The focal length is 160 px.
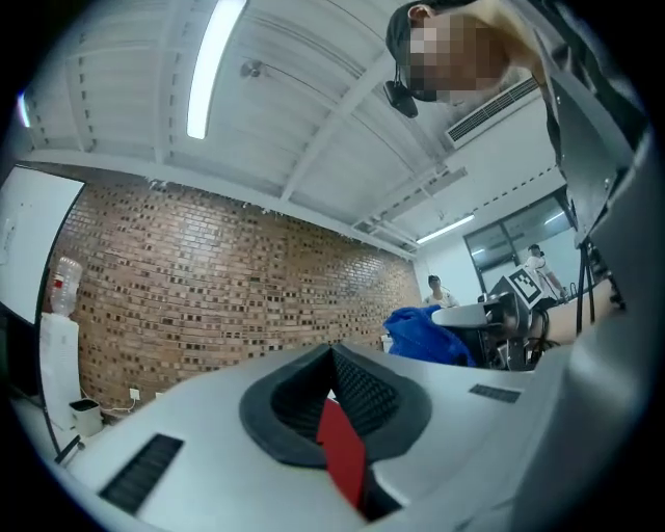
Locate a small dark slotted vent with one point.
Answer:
[147,473]

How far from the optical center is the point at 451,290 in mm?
3464
